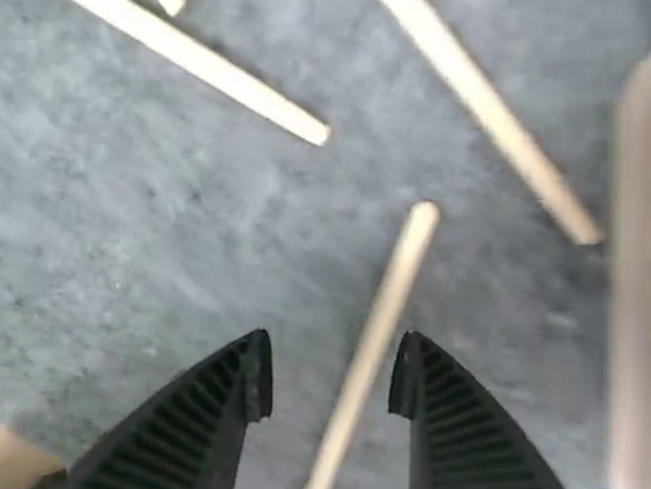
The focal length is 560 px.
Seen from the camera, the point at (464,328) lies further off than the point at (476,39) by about 1.1 inches.
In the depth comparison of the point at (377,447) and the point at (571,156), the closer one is the point at (571,156).
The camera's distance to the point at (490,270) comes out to 5.7 inches.
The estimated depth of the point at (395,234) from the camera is 5.4 inches.
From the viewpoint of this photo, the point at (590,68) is 5.0 inches away.
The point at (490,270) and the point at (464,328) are 0.7 inches apart.
